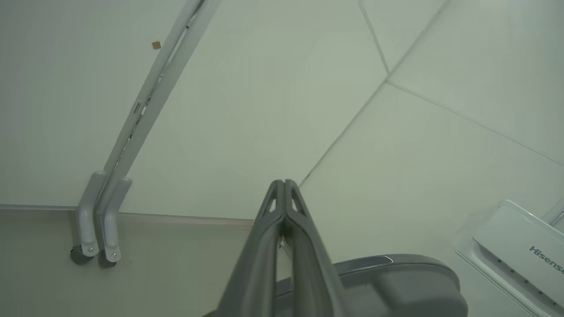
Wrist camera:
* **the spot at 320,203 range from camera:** 49 inches.
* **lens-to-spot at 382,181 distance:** 42 inches.
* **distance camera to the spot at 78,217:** 25 inches.
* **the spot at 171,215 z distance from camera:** 37 inches.
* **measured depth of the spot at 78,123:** 21 inches.
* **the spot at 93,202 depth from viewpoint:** 26 inches.
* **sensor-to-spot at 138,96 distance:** 22 inches.
